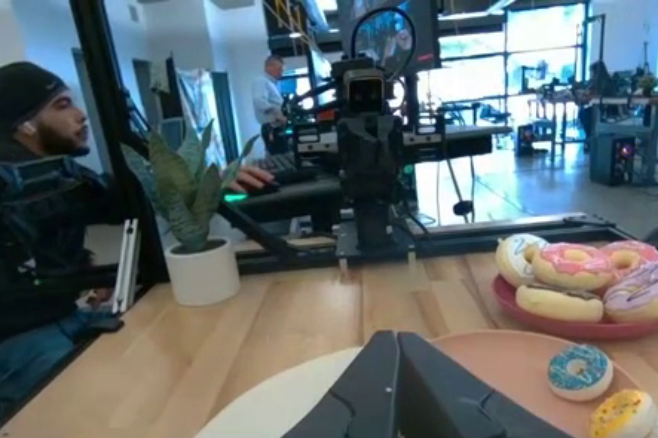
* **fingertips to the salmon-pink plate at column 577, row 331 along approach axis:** 31.7 centimetres
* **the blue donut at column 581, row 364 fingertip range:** 32.1 centimetres
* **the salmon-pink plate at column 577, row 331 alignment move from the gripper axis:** 20.1 centimetres right, 16.0 centimetres down
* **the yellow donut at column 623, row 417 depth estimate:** 30.2 centimetres
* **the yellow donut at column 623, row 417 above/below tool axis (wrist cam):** 13.6 centimetres down
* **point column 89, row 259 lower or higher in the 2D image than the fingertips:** higher
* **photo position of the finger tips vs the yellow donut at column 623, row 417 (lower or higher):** higher
